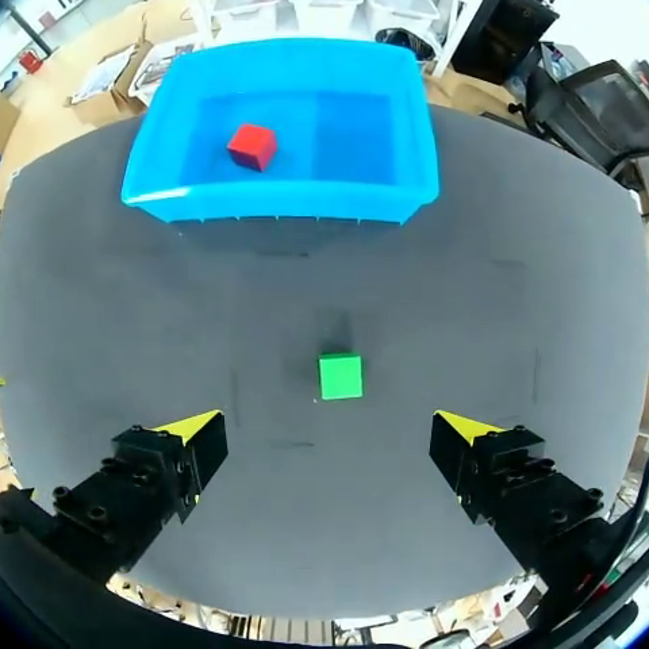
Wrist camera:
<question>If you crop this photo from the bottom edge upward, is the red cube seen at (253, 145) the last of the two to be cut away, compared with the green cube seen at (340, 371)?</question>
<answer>Yes.</answer>
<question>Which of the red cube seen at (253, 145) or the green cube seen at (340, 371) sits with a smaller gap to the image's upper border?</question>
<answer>The red cube.</answer>
